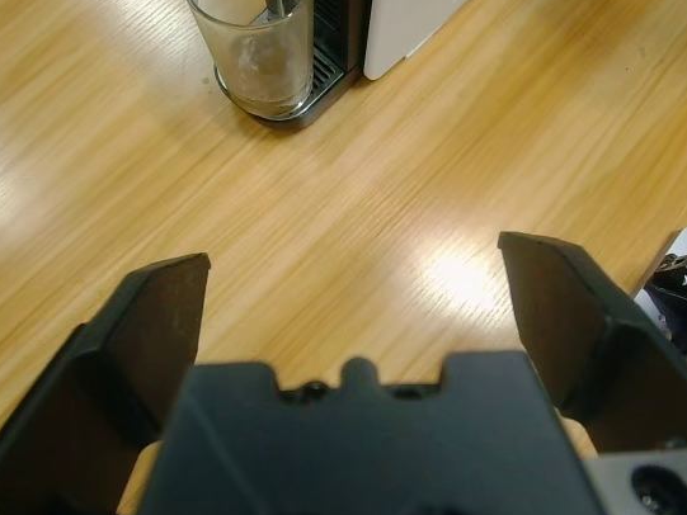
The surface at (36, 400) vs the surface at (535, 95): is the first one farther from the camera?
nope
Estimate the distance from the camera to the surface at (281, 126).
Close to 29.8 centimetres.
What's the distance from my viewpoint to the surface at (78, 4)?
It's about 32.9 centimetres away.
